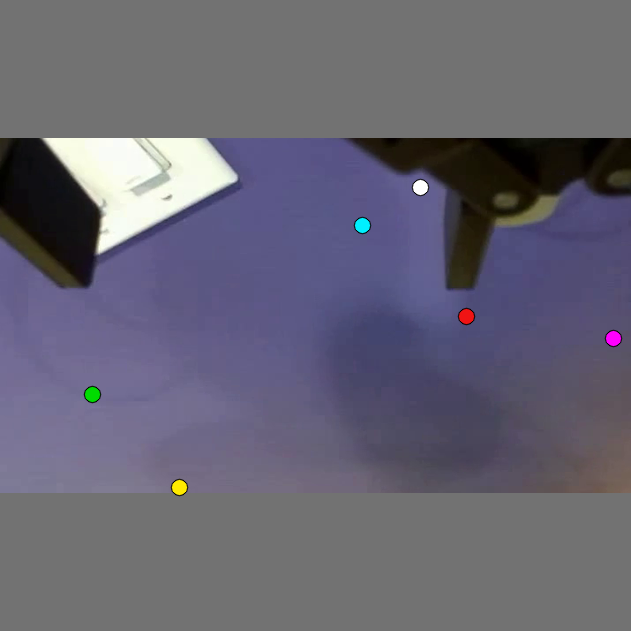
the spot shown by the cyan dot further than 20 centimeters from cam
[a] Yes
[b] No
[a] Yes
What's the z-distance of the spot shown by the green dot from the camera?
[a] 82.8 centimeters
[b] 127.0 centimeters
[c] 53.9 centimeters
[c] 53.9 centimeters
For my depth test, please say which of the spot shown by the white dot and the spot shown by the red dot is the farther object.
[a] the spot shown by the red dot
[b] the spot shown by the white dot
[a] the spot shown by the red dot
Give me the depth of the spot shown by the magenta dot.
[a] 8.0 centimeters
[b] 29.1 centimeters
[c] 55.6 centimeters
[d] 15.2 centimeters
[c] 55.6 centimeters
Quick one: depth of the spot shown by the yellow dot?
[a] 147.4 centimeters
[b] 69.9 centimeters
[b] 69.9 centimeters
